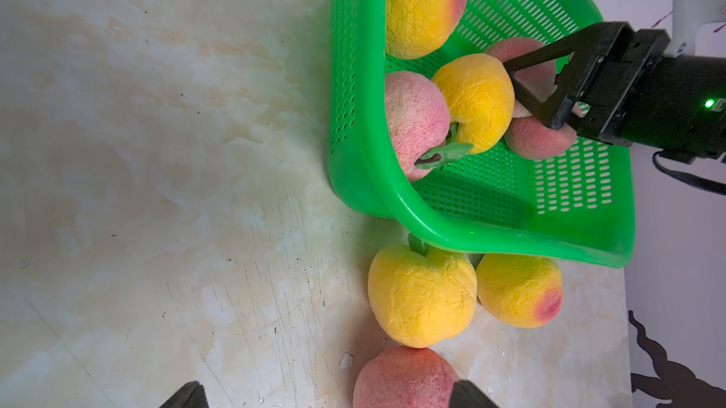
1. Would the part of the green basket at (499,202) be in the half of this photo touching the neighbouring image if the neighbour went on the right?
yes
2. Going by the picture, should the green basket at (499,202) be shifted right or left to make it more off-centre?
right
